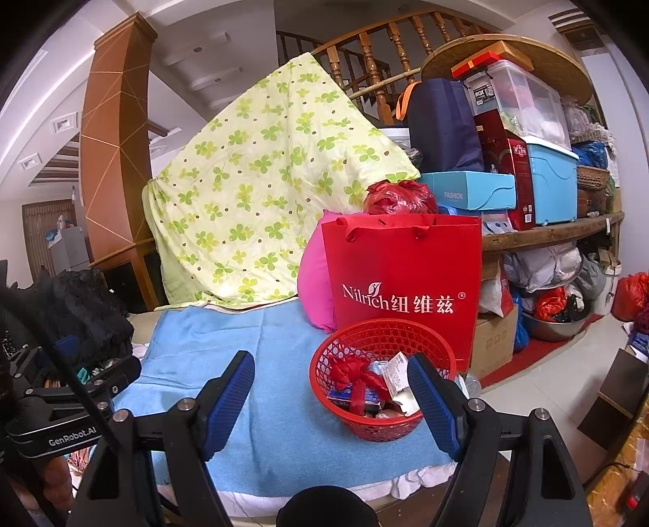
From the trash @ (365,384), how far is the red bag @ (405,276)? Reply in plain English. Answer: Just about 20.8 centimeters.
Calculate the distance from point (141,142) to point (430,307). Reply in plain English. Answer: Just about 181.0 centimeters.
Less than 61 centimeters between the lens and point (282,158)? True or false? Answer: false
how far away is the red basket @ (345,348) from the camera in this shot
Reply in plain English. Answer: I'd estimate 48.3 centimeters.
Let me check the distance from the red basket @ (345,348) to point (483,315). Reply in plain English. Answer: I'd say 67.8 centimeters.
